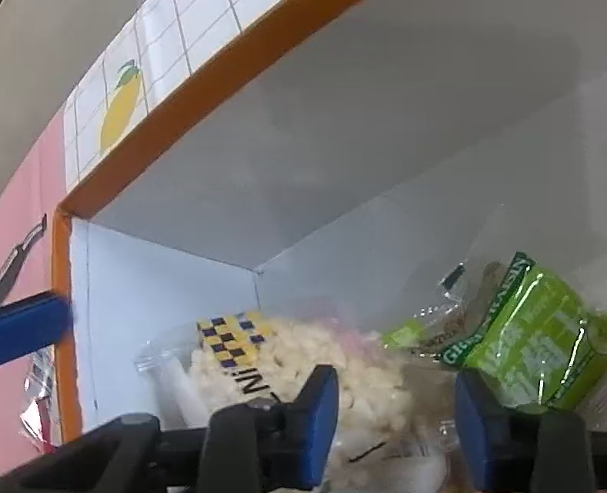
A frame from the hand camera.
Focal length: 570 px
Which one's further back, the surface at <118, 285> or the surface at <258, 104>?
the surface at <118, 285>
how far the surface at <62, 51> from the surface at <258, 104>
~507mm
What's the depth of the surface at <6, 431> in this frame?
~474mm
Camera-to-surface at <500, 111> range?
~212mm
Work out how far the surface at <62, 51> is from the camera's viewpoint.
~588mm
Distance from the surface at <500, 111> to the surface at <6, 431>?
~500mm
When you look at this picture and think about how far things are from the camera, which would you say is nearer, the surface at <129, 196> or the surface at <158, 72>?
the surface at <129, 196>
